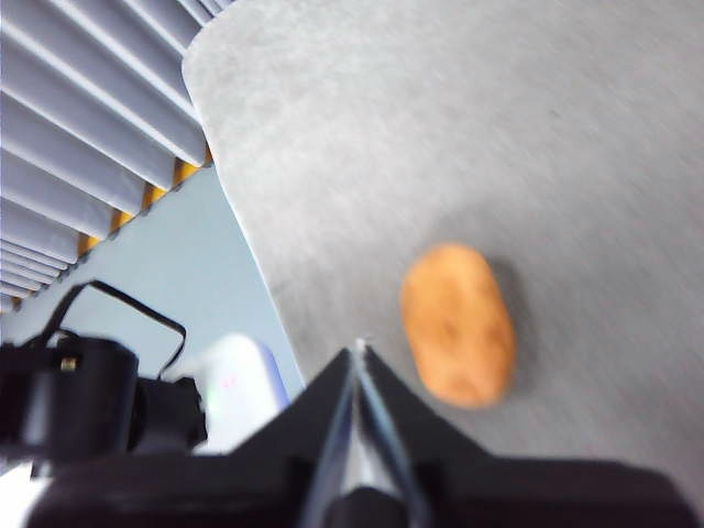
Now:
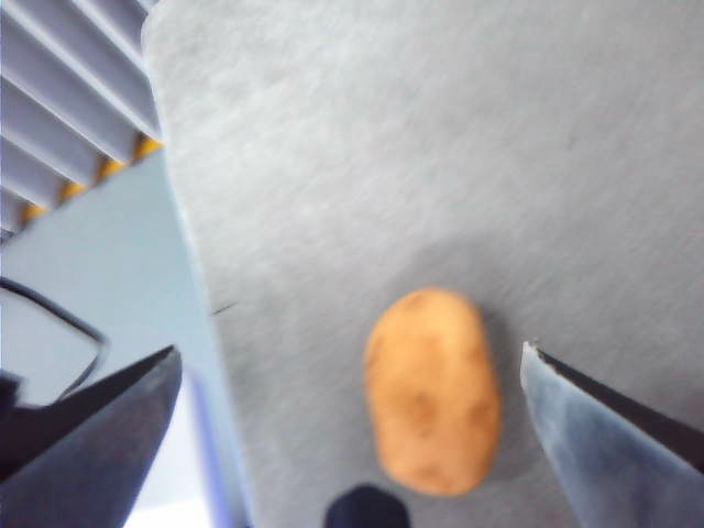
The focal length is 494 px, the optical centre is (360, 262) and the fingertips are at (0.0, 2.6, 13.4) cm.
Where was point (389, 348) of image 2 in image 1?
[417, 291]
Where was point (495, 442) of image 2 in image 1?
[510, 357]
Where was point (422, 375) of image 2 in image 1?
[445, 309]
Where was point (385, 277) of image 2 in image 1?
[410, 245]
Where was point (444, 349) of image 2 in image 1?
[461, 287]
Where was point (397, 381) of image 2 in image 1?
[426, 316]
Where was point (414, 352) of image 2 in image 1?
[437, 292]
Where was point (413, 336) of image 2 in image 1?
[434, 279]
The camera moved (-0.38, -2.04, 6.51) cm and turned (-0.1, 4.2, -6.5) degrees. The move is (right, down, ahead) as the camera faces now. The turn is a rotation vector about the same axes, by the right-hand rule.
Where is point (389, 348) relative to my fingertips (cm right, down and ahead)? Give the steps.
Same point in image 1: (417, 291)
Lens distortion: small
Without the rotation = (417, 291) rotated by (0.1, -4.2, 6.5) degrees = (377, 294)
Parallax in y = 294 - 348 = -54 px
Pixels from centre = 294 - 262 = 32 px
Depth = (focal length * move down - pixels from centre * move ahead) / parallax = (494 * (-2.04) - 32 * 6.51) / (-54) = (-1007.76 - 208.32) / (-54) = -1216.08 / (-54) = 22.5 cm
Right of the camera = (x - centre x) * depth / focal length = (389 - 360) * 22.5 / 494 = 1.3 cm
Down from the camera = (y - centre y) * depth / focal length = (348 - 262) * 22.5 / 494 = 3.9 cm
From the fingertips = (right, down, depth) - fingertips = (1.3, 3.9, 22.5) - (0.0, 2.6, 13.4) = (1.3, 1.3, 9.1) cm
Between the fingers? no
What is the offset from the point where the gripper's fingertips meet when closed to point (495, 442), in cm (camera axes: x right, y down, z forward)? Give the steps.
Same point in image 1: (510, 357)
Lens distortion: small
Without the rotation = (510, 357) rotated by (0.1, -4.2, 6.5) degrees = (460, 368)
Parallax in y = 368 - 442 = -74 px
Pixels from centre = 368 - 262 = 106 px
Depth = (focal length * move down - pixels from centre * move ahead) / parallax = (494 * (-2.04) - 106 * 6.51) / (-74) = (-1007.76 - 690.06) / (-74) = -1697.82 / (-74) = 22.9 cm
Right of the camera = (x - centre x) * depth / focal length = (495 - 360) * 22.9 / 494 = 6.3 cm
Down from the camera = (y - centre y) * depth / focal length = (442 - 262) * 22.9 / 494 = 8.3 cm
From the fingertips = (right, down, depth) - fingertips = (6.3, 8.3, 22.9) - (0.0, 2.6, 13.4) = (6.3, 5.7, 9.5) cm
Between the fingers? no
